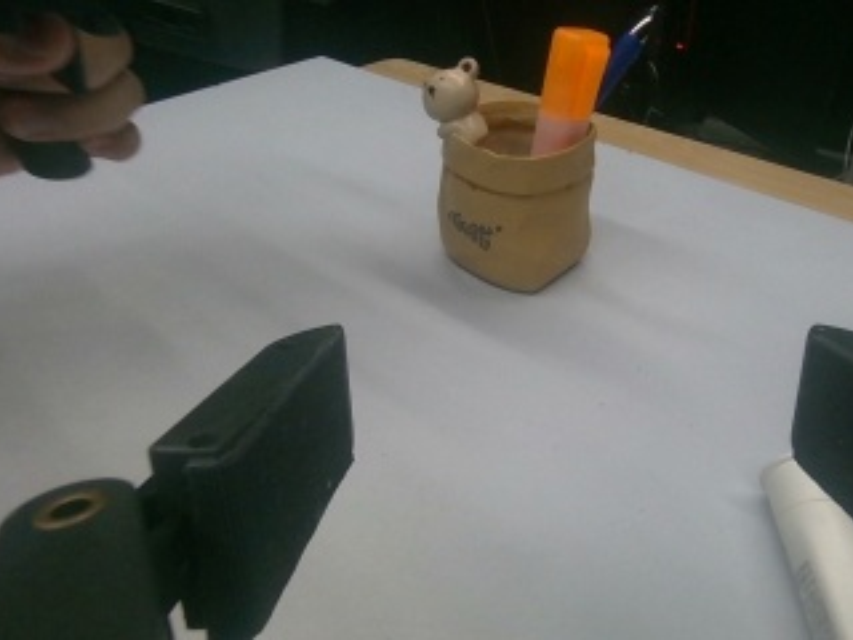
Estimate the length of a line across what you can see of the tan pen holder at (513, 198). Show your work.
Actual size ≈ 10.2 cm
Edge pixels: (511, 288), (519, 102)
Size in the image = √((519 - 511)² + (288 - 102)²) = 186 px
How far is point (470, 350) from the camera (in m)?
0.274
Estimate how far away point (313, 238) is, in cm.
35.1
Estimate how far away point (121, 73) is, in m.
0.227
